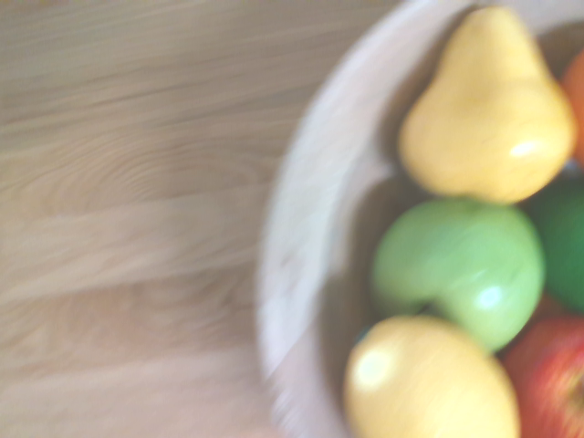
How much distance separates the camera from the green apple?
About 0.240 metres.
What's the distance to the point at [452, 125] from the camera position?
I'd say 0.252 metres.
